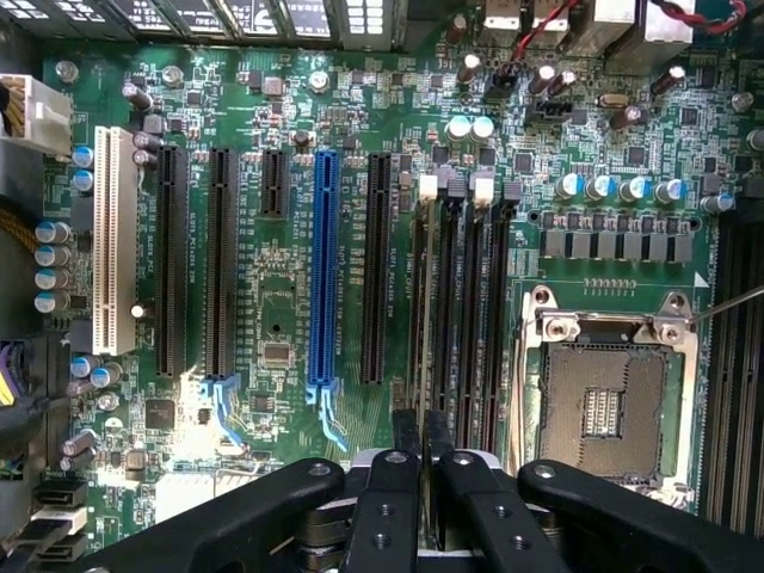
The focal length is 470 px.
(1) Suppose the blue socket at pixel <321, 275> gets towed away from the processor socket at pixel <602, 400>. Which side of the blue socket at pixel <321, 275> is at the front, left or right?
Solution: left
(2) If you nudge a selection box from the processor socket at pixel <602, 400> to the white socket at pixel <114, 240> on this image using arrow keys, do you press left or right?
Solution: left
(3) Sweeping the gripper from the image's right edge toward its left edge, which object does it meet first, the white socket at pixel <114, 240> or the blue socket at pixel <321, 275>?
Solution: the blue socket
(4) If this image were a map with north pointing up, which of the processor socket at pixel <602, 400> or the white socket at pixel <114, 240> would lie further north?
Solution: the white socket
